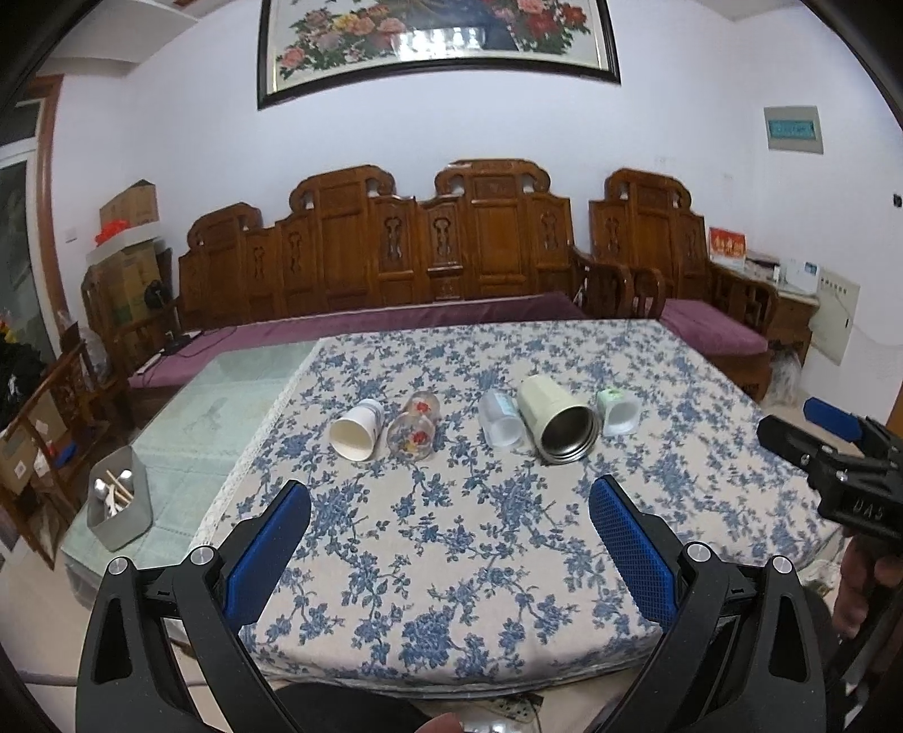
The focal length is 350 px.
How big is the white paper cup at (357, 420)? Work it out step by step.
True size ~ 9.4 cm
Opposite edges: (345, 458), (365, 399)
Size in pixels = sqrt((365 - 345)**2 + (458 - 399)**2) = 62 px
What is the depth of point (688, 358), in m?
0.692
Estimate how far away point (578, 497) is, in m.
0.401
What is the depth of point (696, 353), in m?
0.714
